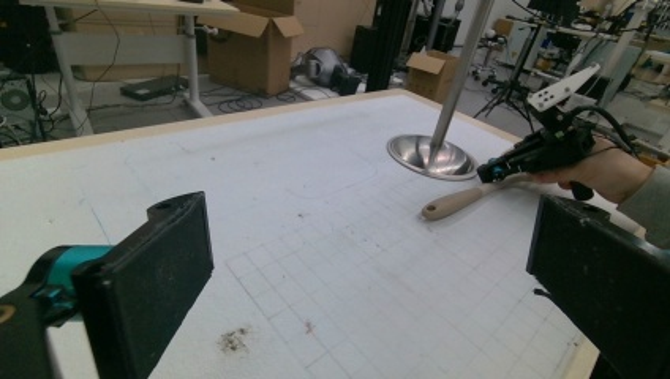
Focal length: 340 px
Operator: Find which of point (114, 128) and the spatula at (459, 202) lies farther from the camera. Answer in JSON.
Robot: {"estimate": "point (114, 128)"}
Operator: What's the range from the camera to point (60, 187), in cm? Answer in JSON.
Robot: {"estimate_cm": 35.1}
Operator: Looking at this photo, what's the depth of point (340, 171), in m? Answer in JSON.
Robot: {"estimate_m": 0.469}
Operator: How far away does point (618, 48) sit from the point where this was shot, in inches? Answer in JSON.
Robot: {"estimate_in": 121.2}
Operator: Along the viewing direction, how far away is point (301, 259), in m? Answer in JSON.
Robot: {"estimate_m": 0.320}
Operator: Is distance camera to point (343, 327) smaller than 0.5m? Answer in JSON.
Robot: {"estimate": true}
